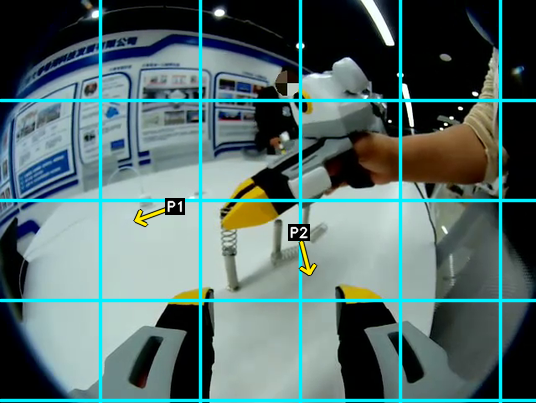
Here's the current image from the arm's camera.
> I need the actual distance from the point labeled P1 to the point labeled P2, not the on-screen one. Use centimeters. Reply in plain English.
Somewhere around 39.2 centimetres.
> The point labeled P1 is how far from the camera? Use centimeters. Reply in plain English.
I'd estimate 33.1 centimetres.
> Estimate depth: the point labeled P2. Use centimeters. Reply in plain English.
Maybe 22.0 centimetres.
